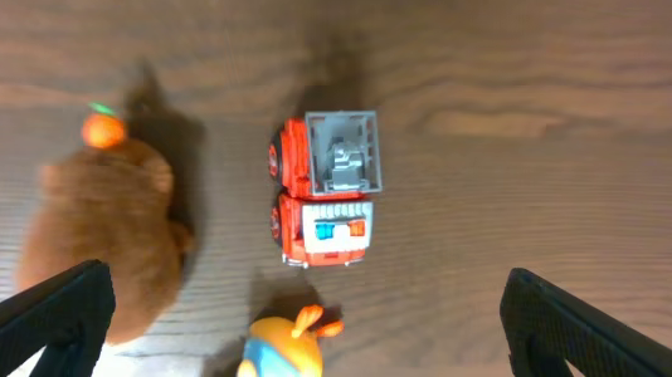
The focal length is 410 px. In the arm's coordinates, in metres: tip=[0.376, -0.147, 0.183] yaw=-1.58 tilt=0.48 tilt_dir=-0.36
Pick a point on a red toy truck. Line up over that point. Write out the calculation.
Red toy truck: pixel (322, 150)
Going straight down, the gripper lands at: (252, 205)
Offset right in the image ≈ 0.034 m
Offset up in the image ≈ 0.037 m
Image right, in the arm's axes = (cos(yaw), sin(yaw)) = (cos(-1.58), sin(-1.58)) = (-0.009, -1.000)
Image up, in the arm's axes = (-sin(yaw), cos(yaw)) = (1.000, -0.009)
Move = offset right · image right + offset up · image up = 0.034 · (-0.009, -1.000) + 0.037 · (1.000, -0.009) = (0.037, -0.034) m
Target = tip + move = (0.376, -0.147) + (0.037, -0.034) = (0.413, -0.181) m
Distance to move = √(0.037² + (-0.034)²) = 0.050 m
Lined up before moving (within 0.02 m)? 0.050 ≥ 0.02, so no
